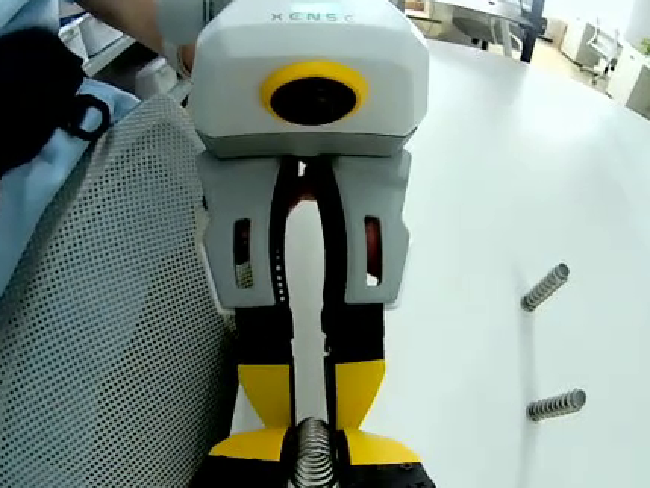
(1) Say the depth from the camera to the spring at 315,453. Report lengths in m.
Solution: Roughly 0.091 m.
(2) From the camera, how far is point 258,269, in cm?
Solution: Roughly 11.7 cm.
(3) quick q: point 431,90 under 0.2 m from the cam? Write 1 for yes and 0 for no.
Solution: 0
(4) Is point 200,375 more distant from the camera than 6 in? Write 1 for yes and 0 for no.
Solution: 1
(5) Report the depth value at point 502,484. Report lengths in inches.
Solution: Roughly 6.1 in.
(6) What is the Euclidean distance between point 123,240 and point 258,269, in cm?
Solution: Roughly 13.3 cm.
